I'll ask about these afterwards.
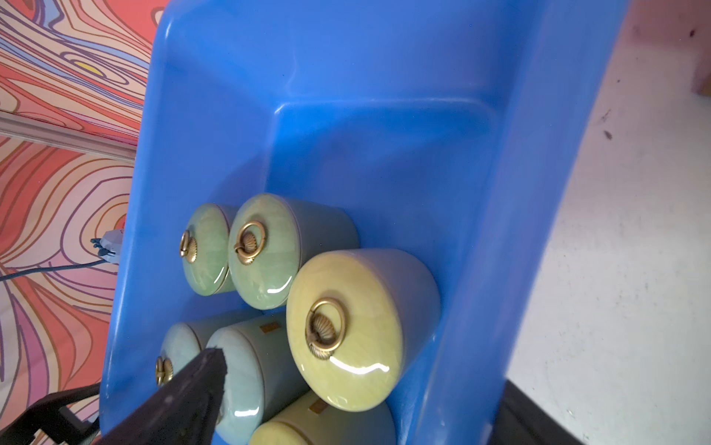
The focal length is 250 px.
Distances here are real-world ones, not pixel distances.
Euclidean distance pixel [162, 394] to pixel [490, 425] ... 0.09 m
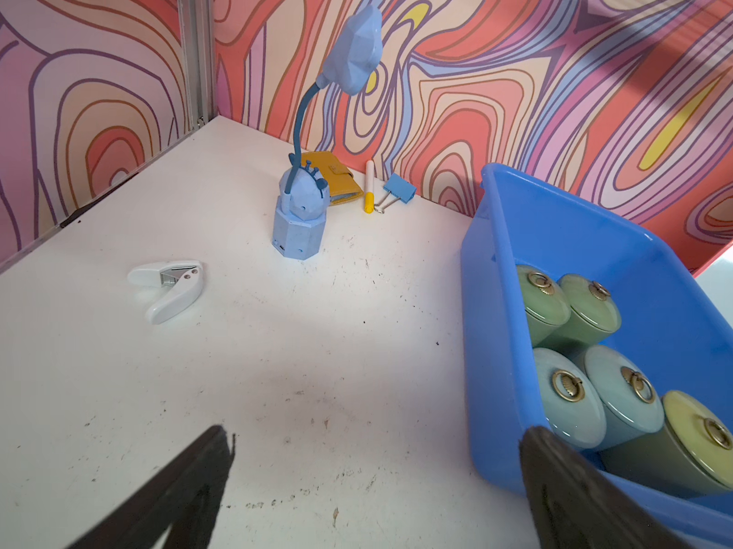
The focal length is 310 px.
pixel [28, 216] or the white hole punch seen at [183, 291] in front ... the white hole punch seen at [183, 291]
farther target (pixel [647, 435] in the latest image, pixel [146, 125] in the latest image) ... pixel [146, 125] in the latest image
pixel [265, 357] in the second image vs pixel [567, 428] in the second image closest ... pixel [567, 428] in the second image
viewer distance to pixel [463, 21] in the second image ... 0.43 m
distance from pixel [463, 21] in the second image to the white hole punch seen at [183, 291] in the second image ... 0.49 m
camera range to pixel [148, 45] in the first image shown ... 0.36 m
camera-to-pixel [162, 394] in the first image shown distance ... 0.07 m
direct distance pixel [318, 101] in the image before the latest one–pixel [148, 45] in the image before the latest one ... 0.32 m
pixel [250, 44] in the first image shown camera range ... 0.19 m
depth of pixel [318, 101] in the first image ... 0.24 m
